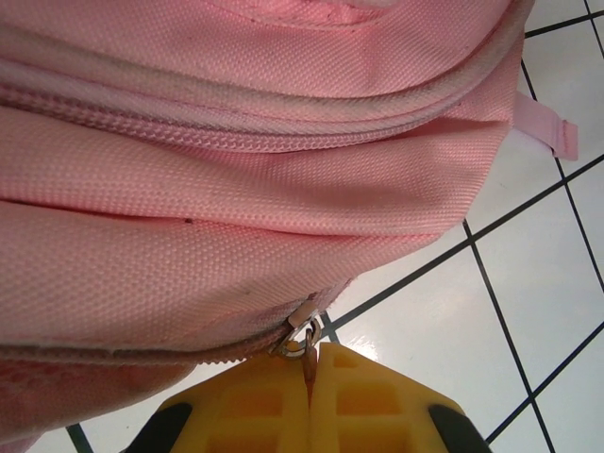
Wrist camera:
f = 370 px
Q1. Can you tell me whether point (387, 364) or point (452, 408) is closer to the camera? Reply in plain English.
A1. Point (452, 408) is closest.

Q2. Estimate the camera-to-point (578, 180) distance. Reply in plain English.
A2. The camera is 25.5cm from point (578, 180).

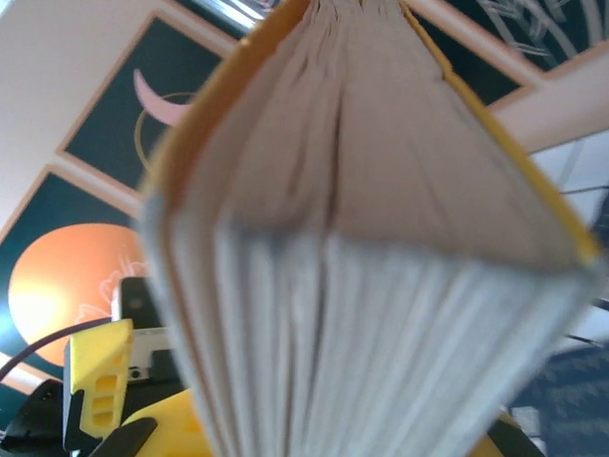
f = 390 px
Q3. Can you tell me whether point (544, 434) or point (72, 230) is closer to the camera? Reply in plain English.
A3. Point (544, 434) is closest.

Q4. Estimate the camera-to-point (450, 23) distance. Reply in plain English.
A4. The camera is 54.9cm from point (450, 23).

